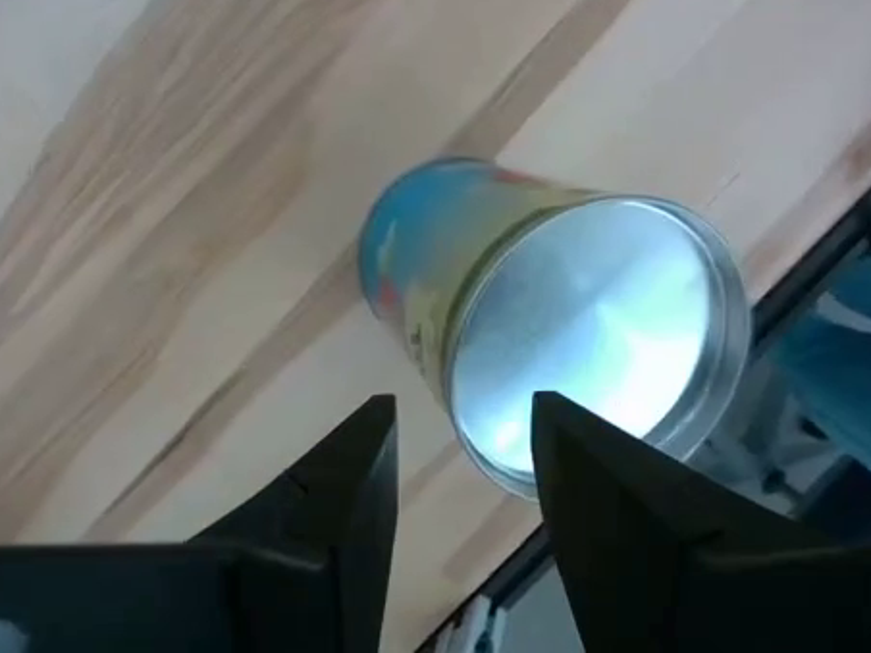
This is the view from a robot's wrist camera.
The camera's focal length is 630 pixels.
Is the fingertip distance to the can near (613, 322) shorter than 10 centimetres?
yes
